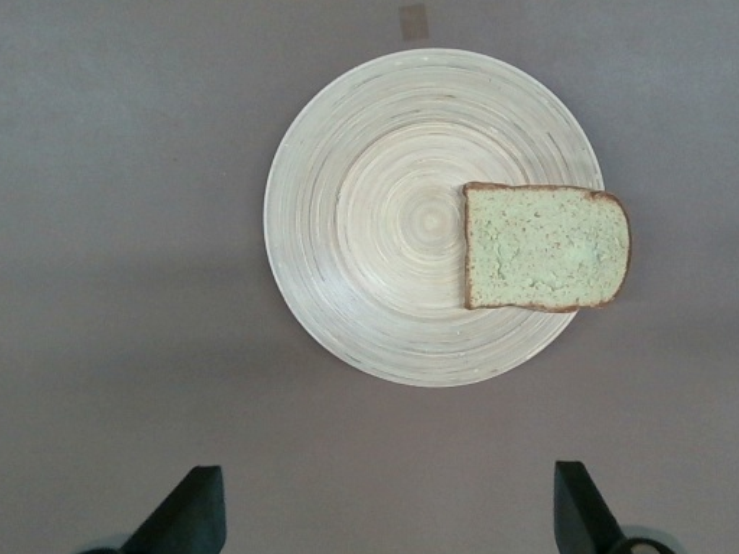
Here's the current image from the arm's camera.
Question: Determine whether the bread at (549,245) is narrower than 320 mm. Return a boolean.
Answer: true

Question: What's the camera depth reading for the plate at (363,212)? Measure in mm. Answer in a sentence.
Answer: The plate at (363,212) sits about 520 mm away.

